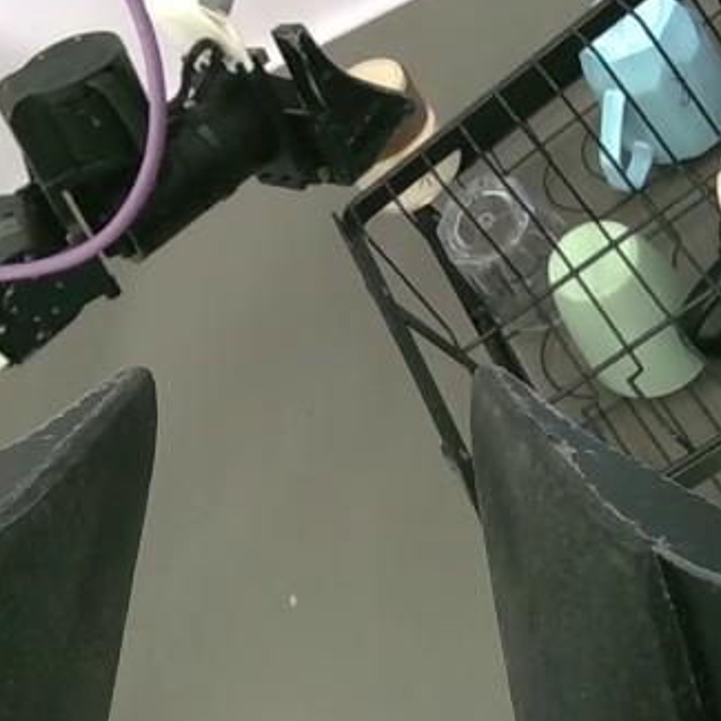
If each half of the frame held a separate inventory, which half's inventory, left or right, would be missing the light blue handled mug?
left
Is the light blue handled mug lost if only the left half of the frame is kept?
yes
